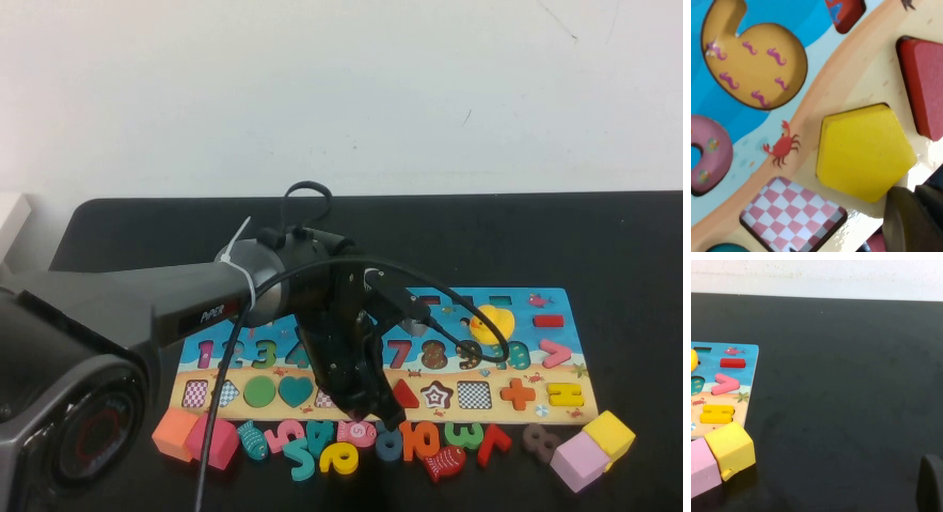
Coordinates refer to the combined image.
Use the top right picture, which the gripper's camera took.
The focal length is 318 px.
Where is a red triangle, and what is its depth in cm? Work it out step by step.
Pixel: (931, 89)
Endpoints: (925, 40), (925, 136)
Span in pixels = 136 - 40 = 96 px
Actual span ~ 3.3 cm
Depth = focal length * actual span / span in pixels = 318 * 3.3 / 96 = 10.9 cm
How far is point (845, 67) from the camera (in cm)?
10.9
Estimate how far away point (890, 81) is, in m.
0.112
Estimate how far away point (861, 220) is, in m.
0.130
